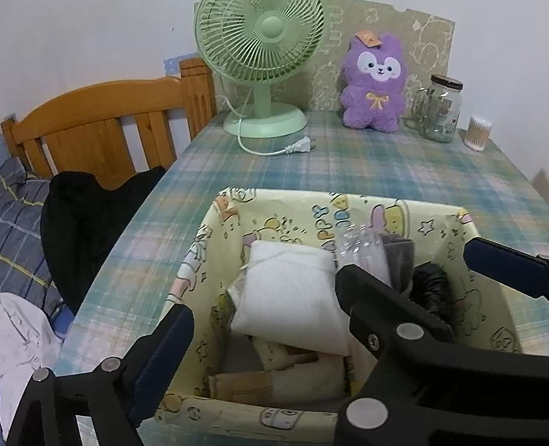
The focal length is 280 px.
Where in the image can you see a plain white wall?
(87, 6)

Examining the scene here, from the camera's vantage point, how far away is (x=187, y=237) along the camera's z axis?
0.313 meters

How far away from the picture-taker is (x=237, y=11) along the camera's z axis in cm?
32.2

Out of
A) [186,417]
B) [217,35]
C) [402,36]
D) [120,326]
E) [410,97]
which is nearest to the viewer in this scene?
[186,417]

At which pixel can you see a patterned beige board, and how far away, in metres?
(421,33), 0.455 metres

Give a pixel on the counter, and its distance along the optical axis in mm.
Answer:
(381,168), 418 mm

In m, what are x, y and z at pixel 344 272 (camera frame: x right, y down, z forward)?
(0.026, 0.018, 0.099)

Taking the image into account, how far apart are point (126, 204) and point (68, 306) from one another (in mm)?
345

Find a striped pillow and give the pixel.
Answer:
[5,231]

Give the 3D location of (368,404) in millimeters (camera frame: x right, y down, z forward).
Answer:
(17, 34, 42)

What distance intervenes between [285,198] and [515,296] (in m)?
0.283

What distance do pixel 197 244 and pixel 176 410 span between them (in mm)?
98

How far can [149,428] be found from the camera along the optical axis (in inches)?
6.09

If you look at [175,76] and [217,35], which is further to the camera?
[175,76]

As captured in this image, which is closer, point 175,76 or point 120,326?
point 120,326

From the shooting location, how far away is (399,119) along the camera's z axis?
58.0 cm

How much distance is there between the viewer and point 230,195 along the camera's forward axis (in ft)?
0.671

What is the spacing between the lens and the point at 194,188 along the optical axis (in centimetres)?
38.8

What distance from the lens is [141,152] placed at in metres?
0.746

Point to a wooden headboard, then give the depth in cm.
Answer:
(109, 118), 66.1 cm

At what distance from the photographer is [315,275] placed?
6.79 inches

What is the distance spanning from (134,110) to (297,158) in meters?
0.503
